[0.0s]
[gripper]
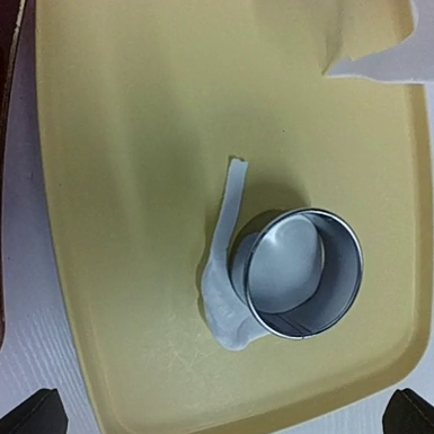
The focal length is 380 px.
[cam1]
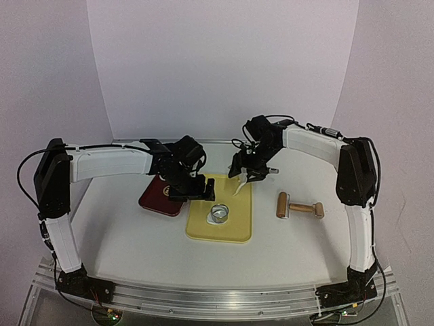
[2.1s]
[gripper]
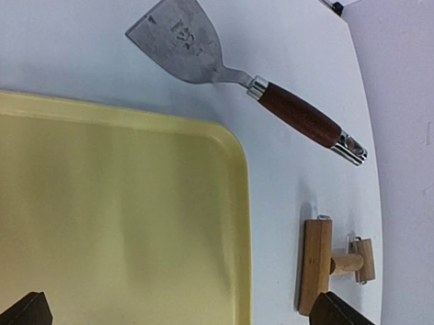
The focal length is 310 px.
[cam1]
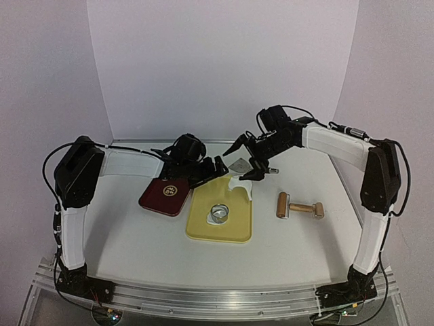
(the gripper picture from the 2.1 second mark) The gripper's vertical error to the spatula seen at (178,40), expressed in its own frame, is 6.5 centimetres up.
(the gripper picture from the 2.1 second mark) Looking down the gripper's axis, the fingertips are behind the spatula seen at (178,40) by 19.5 centimetres.
